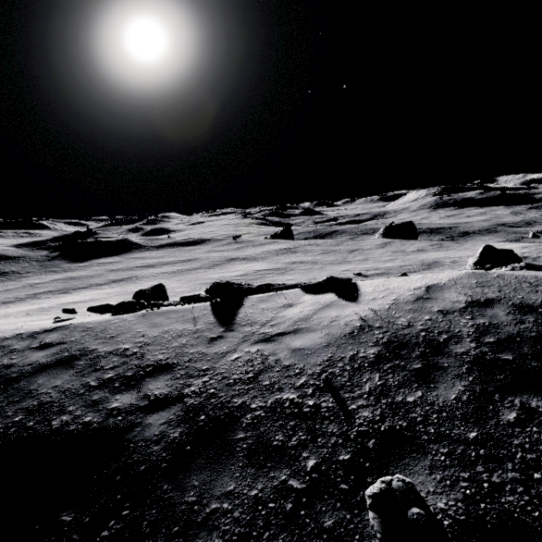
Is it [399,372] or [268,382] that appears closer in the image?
[399,372]

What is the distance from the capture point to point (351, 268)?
54.4 metres

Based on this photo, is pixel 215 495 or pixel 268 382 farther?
pixel 268 382

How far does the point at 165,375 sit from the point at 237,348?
1.43m

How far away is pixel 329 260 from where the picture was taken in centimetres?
6598

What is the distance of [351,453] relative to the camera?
10.5 feet

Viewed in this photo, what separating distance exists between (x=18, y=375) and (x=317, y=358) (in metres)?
5.78

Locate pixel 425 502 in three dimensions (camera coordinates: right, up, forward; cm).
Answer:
(142, -212, 261)

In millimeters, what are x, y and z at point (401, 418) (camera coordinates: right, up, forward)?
(1580, -1784, 3486)

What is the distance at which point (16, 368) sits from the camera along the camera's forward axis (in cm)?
605

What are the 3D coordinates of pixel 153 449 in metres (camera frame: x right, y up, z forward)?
(-1.53, -2.32, 3.80)

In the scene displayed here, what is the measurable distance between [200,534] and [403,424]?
2434 millimetres

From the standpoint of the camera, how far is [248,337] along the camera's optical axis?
641 cm

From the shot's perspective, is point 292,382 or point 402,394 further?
point 292,382

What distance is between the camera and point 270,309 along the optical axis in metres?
7.74

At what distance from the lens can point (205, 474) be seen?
3324 millimetres

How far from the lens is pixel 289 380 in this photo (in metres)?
4.49

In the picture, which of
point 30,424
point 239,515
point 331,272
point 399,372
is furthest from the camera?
point 331,272

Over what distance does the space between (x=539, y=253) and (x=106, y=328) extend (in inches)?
2538

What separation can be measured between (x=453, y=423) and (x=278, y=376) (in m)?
2.37

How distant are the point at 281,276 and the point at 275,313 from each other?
44.6 metres

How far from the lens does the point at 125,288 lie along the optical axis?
179 feet

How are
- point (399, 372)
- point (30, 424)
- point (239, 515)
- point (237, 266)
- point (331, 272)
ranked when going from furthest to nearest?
point (237, 266) → point (331, 272) → point (30, 424) → point (399, 372) → point (239, 515)
